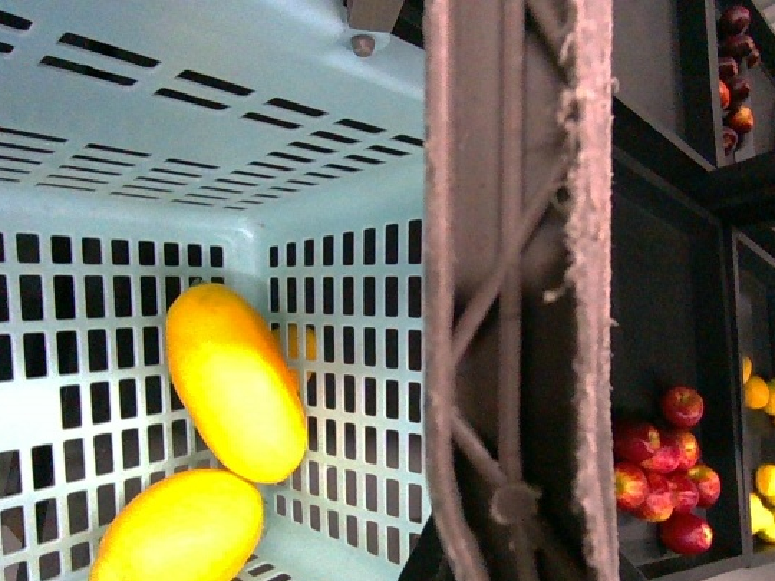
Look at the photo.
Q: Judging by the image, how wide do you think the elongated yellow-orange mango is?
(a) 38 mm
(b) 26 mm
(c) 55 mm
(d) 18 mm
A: (c)
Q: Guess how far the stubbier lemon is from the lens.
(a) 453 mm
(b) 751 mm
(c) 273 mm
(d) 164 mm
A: (c)
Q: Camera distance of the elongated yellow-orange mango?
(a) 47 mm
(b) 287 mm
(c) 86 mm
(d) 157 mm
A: (b)
